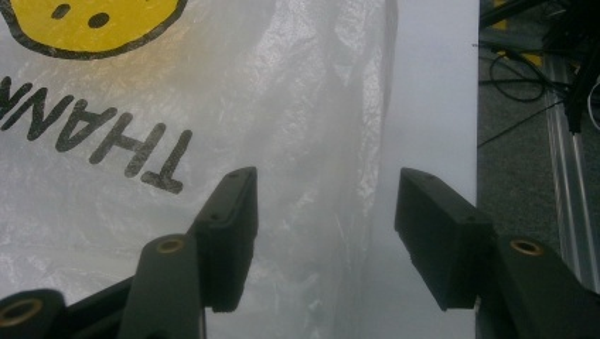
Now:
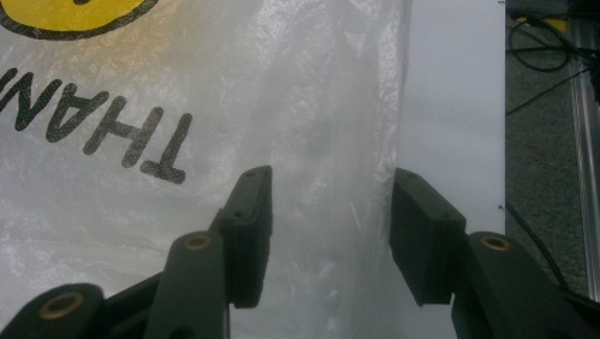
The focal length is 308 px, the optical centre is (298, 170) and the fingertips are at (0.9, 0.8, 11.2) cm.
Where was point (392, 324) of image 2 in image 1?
[372, 331]
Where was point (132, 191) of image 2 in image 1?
[131, 199]
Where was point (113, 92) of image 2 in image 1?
[121, 108]
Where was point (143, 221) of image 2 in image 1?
[139, 228]
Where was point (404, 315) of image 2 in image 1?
[381, 323]
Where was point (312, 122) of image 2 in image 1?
[301, 142]
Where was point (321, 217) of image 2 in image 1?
[307, 229]
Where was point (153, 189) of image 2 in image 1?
[152, 198]
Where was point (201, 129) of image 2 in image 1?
[200, 144]
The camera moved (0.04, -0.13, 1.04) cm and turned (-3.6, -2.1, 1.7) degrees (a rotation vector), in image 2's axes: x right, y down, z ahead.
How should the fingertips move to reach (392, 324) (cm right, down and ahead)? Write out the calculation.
Match in image 1: (372, 331)
Lens distortion: small
With the camera's turn undone = (372, 331) rotated by (3.6, 2.1, -1.7) degrees = (386, 306)
Shift in y = 306 − 324 = -18 px
Pixels from centre = 306 − 170 = 136 px
Depth = (focal length × move down − pixels from centre × move ahead) ÷ shift = (308 × (-0.13) − 136 × 1.04) ÷ (-18) = (-40.04 − 141.44) ÷ (-18) = -181.48 ÷ (-18) = 10.1 cm
Right of the camera = (x − centre x) × depth ÷ focal length = (392 − 298) × 10.1 ÷ 308 = 3.1 cm
Down from the camera = (y − centre y) × depth ÷ focal length = (324 − 170) × 10.1 ÷ 308 = 5.0 cm
From the fingertips = (right, down, depth) − fingertips = (3.1, 5.0, 10.1) − (0.9, 0.8, 11.2) = (2.2, 4.2, -1.1) cm
Between the fingers? no
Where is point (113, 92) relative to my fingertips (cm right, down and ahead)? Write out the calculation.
Match in image 1: (121, 108)
Lens distortion: small, but there's too little parallax to triangulate reliably
Depth ≈ 16.4 cm
Right of the camera = (x − centre x) × depth ÷ focal length = (113 − 298) × 16.4 ÷ 308 = -9.9 cm
Down from the camera = (y − centre y) × depth ÷ focal length = (92 − 170) × 16.4 ÷ 308 = -4.2 cm
From the fingertips = (right, down, depth) − fingertips = (-9.9, -4.2, 16.4) − (0.9, 0.8, 11.2) = (-10.8, -5.0, 5.2) cm
Between the fingers? no
